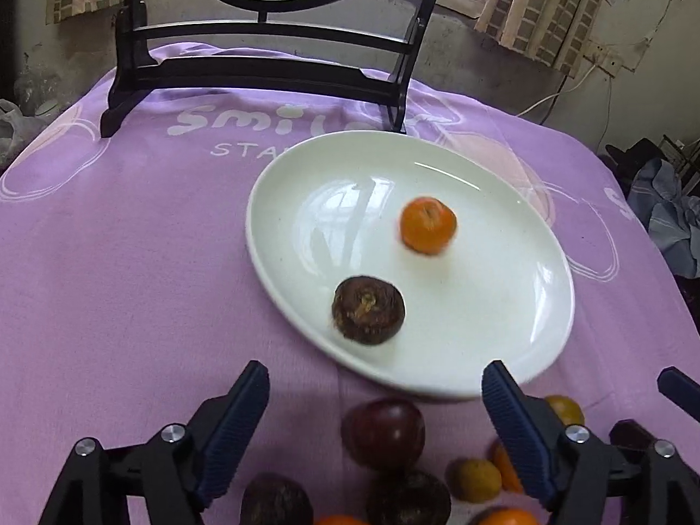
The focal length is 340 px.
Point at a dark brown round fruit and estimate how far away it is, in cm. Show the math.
Location: (369, 310)
Opposite edges: (332, 301), (404, 320)
Apparent size = sqrt((404 - 332)^2 + (320 - 301)^2) = 74 px
Actual size: about 4.1 cm
Distance = focal length * actual size / apparent size = 340 * 4.1 / 74 = 18.8 cm
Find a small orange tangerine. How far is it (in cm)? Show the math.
Location: (428, 226)
Opposite edges: (401, 213), (452, 238)
Apparent size = sqrt((452 - 401)^2 + (238 - 213)^2) = 57 px
Actual size: about 4.2 cm
Distance = focal length * actual size / apparent size = 340 * 4.2 / 57 = 25.1 cm
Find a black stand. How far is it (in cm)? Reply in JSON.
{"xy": [271, 69], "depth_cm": 31.7}
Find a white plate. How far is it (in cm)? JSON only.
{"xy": [325, 205], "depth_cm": 25.7}
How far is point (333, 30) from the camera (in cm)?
28.4
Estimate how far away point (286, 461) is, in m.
0.150
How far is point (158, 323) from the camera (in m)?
0.172
